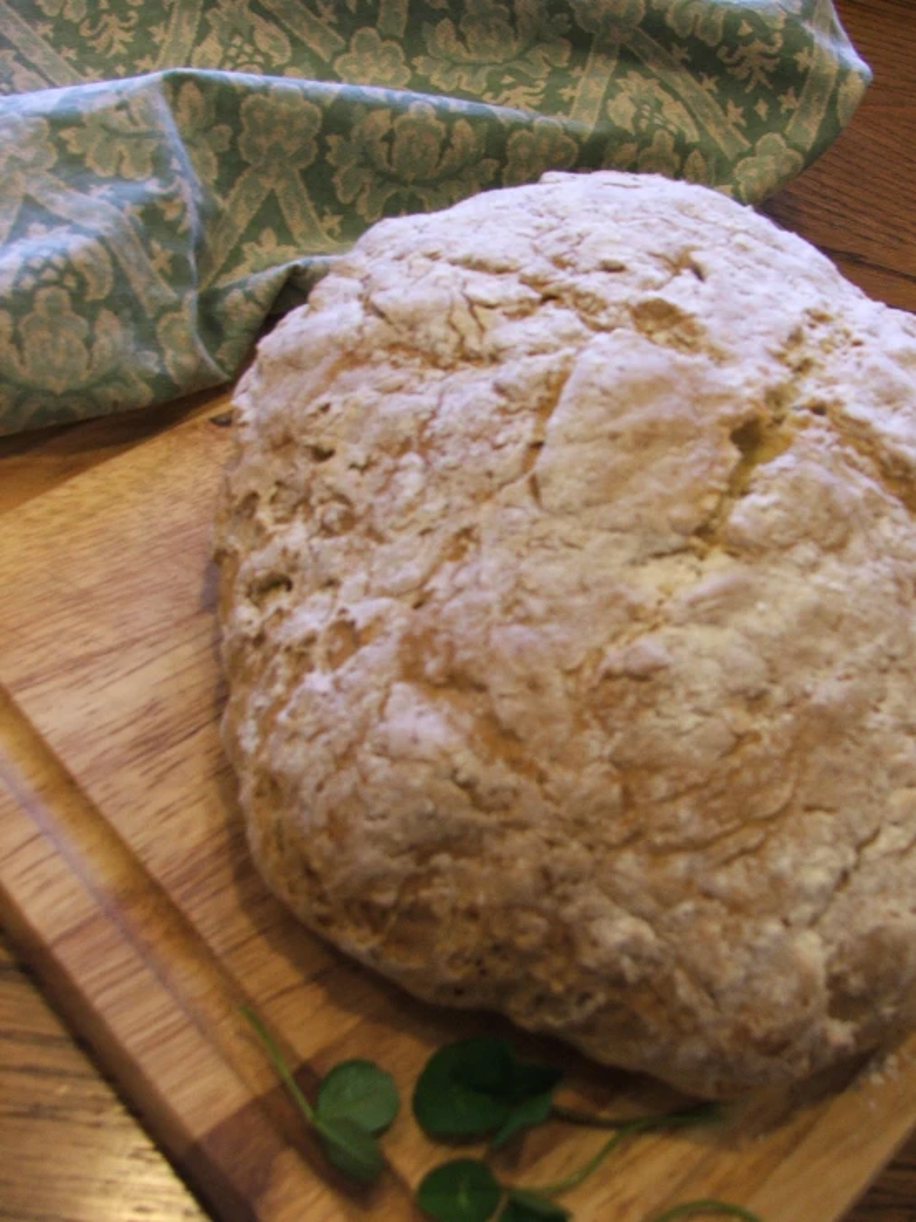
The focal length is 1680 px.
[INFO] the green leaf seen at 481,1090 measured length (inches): 1.1
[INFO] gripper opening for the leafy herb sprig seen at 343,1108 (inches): 0.7
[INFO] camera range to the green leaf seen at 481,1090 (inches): 12.5
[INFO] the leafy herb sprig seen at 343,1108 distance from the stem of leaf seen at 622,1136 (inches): 2.1
